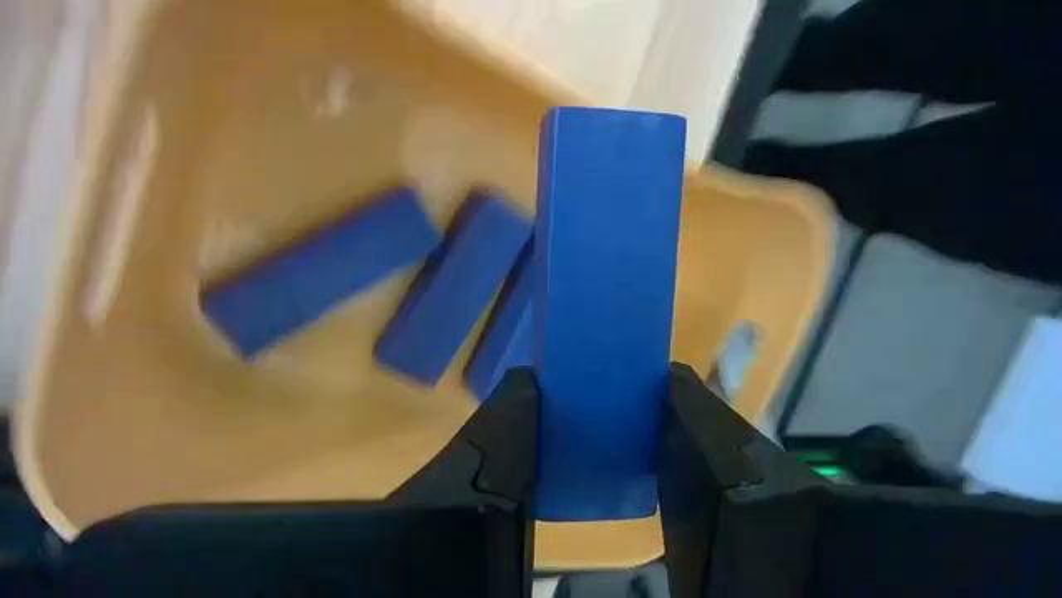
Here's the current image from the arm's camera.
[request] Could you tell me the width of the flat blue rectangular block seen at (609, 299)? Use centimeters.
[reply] 2.3
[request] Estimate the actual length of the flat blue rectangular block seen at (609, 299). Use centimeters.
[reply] 6.7
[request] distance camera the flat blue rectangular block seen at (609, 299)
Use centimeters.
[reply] 8.8
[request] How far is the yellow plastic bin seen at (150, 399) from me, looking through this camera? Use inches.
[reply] 5.9
